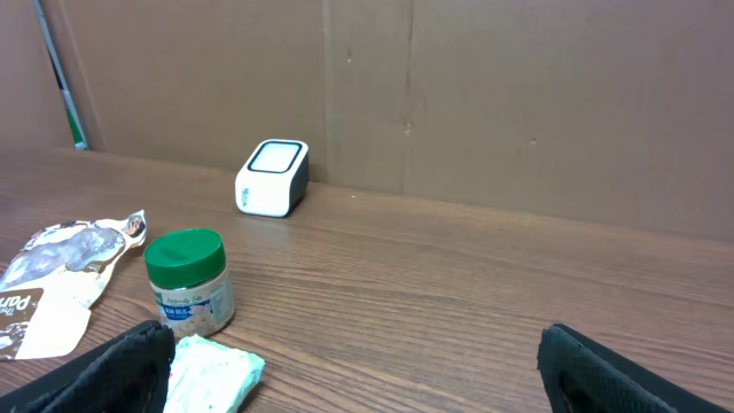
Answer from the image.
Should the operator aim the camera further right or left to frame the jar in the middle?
left
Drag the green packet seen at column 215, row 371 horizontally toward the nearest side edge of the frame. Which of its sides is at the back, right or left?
right
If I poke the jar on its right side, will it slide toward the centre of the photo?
no
